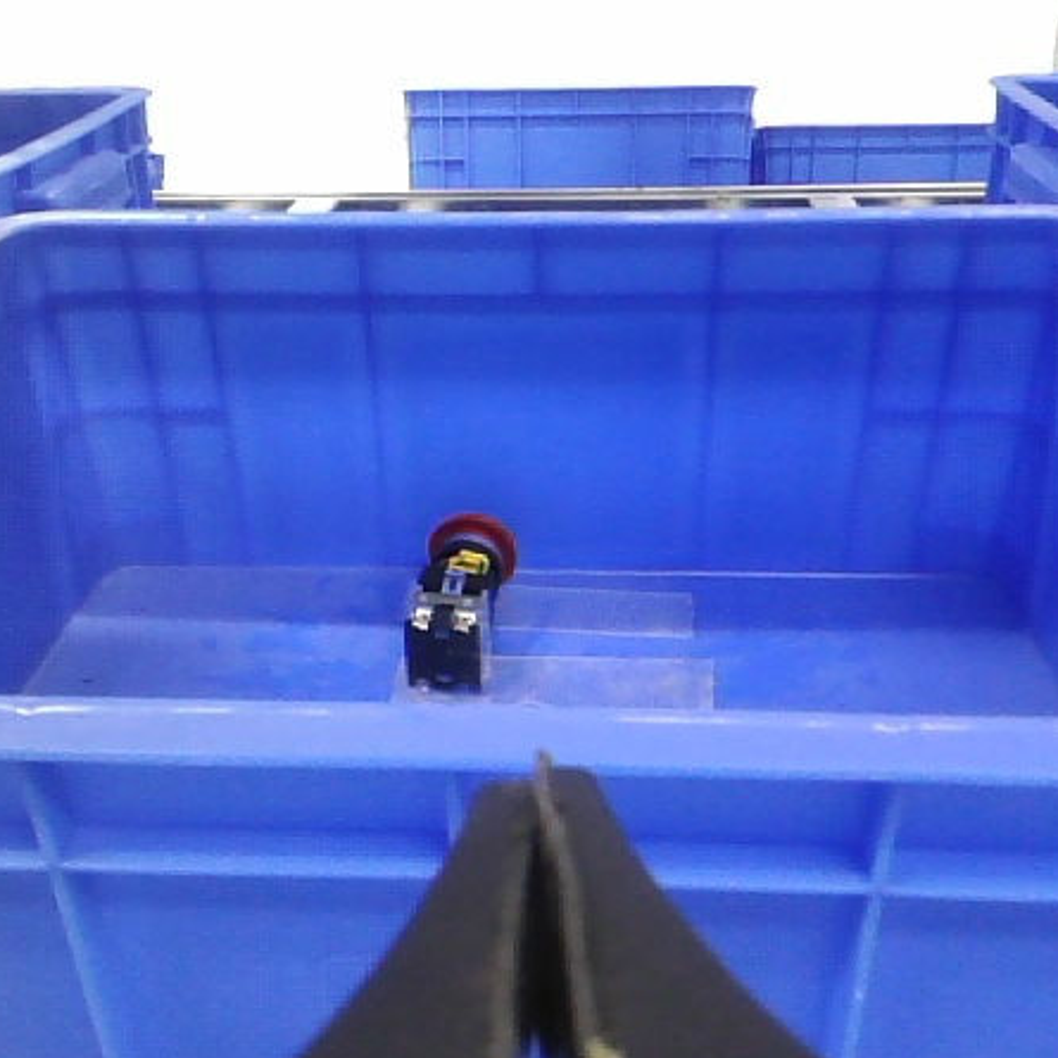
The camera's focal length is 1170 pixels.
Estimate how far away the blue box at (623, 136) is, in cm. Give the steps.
Physical size ≈ 41.7 cm
Opposite edges: (410, 140), (750, 135)
Apparent size = √((750 - 410)² + (140 - 135)²) = 340 px
Distance from the camera = focal length · physical size / apparent size = 1170 · 41.7 / 340 = 143.5 cm
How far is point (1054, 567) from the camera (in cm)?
45.6
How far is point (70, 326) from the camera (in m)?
0.480
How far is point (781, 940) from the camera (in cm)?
20.5
